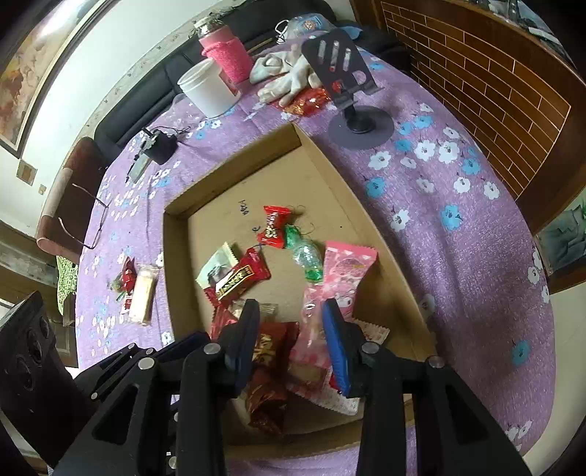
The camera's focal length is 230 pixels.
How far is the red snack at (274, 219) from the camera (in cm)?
21.9
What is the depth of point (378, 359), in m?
0.070
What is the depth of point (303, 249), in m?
0.193
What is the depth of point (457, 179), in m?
0.163
